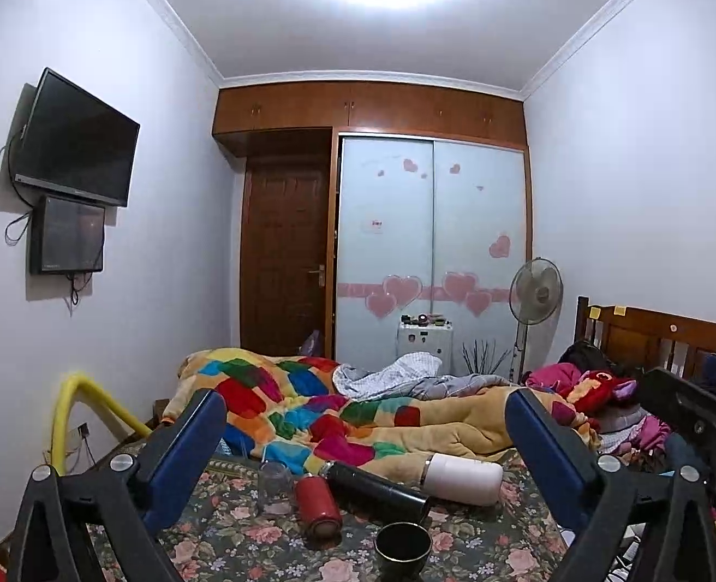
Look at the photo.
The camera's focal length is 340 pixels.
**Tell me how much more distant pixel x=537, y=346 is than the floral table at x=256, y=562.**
6.1 feet

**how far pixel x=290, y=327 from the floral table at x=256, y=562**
9.0 feet

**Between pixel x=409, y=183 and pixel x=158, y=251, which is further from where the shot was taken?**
Pixel x=409, y=183

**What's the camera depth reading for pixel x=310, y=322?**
10.0 feet

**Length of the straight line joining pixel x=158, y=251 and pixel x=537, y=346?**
8.8 feet

